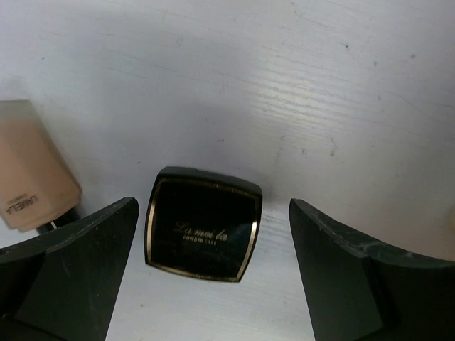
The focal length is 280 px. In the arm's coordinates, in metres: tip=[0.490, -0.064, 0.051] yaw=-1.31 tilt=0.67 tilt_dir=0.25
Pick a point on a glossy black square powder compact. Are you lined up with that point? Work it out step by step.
Glossy black square powder compact: at (204, 213)
Where the gripper would land if it went straight down: (213, 198)
Gap right in the image ~ -0.005 m
Gap up in the image ~ -0.009 m
Image right, in the arm's axes = (cos(yaw), sin(yaw)) = (cos(-1.31), sin(-1.31)) = (0.258, -0.966)
Image up, in the arm's axes = (-sin(yaw), cos(yaw)) = (0.966, 0.258)
Move = gap right * image right + gap up * image up = -0.005 * (0.258, -0.966) + (-0.009) * (0.966, 0.258) = (-0.010, 0.003) m
Target = tip + move = (0.490, -0.064) + (-0.010, 0.003) = (0.480, -0.061) m
Distance to move = sqrt((-0.010)**2 + 0.003**2) = 0.010 m
Lined up (within 0.02 m)? 0.010 < 0.02, so yes
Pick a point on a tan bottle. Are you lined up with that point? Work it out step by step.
Tan bottle: at (40, 190)
Where the gripper would land if it went straight down: (213, 198)
Gap right in the image ~ -0.093 m
Gap up in the image ~ 0.008 m
Image right, in the arm's axes = (cos(yaw), sin(yaw)) = (cos(-1.31), sin(-1.31)) = (0.258, -0.966)
Image up, in the arm's axes = (-sin(yaw), cos(yaw)) = (0.966, 0.258)
Move = gap right * image right + gap up * image up = -0.093 * (0.258, -0.966) + 0.008 * (0.966, 0.258) = (-0.016, 0.092) m
Target = tip + move = (0.490, -0.064) + (-0.016, 0.092) = (0.474, 0.028) m
Distance to move = sqrt((-0.016)**2 + 0.092**2) = 0.093 m
Lined up (within 0.02 m)? 0.093 >= 0.02, so no
